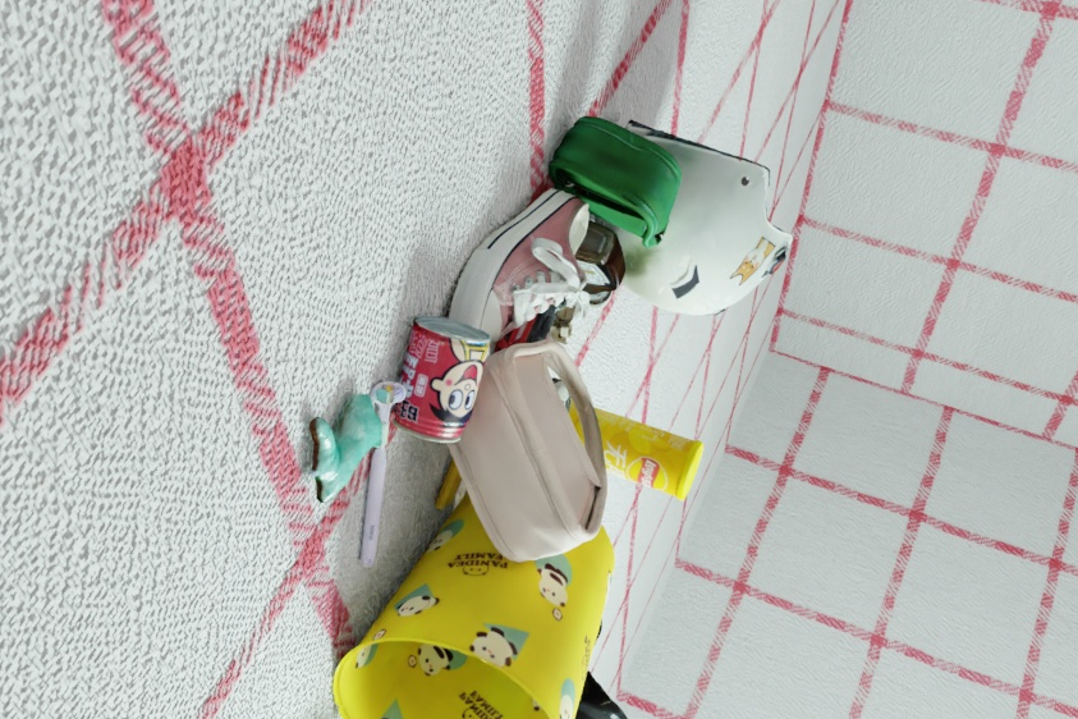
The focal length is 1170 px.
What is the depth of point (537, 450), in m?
1.08
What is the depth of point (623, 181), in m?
1.15
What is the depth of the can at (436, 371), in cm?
98.9
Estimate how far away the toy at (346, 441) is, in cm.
89.7
